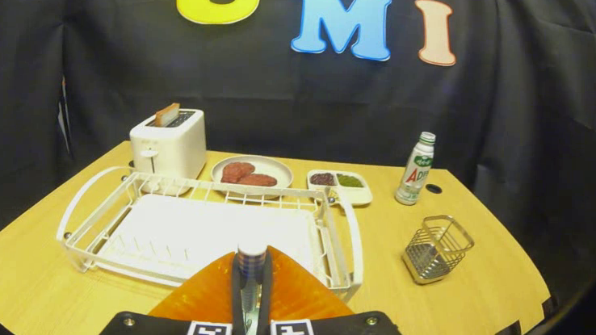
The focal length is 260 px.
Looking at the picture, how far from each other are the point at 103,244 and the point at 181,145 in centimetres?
27.6

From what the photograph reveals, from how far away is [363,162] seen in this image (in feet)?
3.237

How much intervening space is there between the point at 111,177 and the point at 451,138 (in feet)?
3.981

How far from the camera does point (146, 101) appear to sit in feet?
2.534

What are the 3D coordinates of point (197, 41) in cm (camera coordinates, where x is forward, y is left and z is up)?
(71.4, 31.2, 46.5)

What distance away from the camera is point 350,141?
0.943 metres

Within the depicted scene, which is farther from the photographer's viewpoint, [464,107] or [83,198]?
[464,107]

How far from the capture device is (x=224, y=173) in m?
0.638

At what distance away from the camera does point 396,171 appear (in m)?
0.838

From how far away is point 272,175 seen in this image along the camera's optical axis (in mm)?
693

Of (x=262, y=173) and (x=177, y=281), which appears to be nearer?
(x=177, y=281)

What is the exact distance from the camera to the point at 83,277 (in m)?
0.270

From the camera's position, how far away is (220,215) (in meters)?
0.494

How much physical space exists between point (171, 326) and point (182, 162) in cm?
50.0

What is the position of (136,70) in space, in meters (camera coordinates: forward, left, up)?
(0.716, 0.537, 0.374)

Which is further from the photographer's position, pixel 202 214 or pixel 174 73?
pixel 174 73

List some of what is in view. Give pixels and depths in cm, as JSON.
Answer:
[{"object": "dish rack", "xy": [207, 227], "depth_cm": 45.8}, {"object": "spoon", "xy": [252, 263], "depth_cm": 11.3}, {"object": "orange plate", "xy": [296, 295], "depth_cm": 9.9}]

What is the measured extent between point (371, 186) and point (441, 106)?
0.523 metres
